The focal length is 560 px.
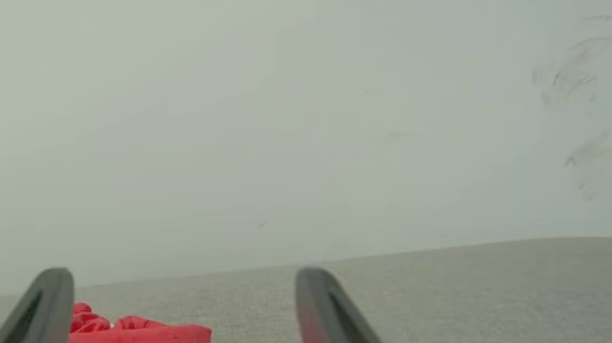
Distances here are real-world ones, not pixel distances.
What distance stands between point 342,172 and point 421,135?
95mm

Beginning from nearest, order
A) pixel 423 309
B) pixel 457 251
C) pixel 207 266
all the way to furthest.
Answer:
pixel 423 309 → pixel 457 251 → pixel 207 266

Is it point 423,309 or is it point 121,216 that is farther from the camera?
point 121,216

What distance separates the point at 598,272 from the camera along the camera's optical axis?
480 mm

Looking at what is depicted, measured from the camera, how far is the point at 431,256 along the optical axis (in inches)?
20.97

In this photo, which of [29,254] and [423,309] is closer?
[423,309]

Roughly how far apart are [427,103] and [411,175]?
0.083m

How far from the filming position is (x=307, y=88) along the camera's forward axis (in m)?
0.665

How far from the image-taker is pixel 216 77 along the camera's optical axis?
65.0 cm

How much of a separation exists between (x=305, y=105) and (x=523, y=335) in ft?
1.200

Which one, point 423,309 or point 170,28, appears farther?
point 170,28

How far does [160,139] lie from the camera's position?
65.8 centimetres

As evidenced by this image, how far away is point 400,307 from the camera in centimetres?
42.6

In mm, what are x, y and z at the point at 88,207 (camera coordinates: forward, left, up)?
(667, 273, -41)

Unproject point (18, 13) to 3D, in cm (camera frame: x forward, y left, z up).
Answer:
(60.7, 32.5, 18.6)

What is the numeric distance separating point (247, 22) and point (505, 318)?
1.338 ft

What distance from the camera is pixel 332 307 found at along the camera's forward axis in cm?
9.5

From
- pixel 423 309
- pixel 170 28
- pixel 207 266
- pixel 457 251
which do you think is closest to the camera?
pixel 423 309

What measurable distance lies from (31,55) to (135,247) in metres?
0.265

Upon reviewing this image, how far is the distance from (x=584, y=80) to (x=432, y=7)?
186 millimetres

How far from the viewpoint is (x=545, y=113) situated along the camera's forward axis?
700mm

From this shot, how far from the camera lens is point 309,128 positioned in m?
0.677

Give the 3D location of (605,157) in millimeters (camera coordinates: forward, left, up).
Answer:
(720, -334, 12)
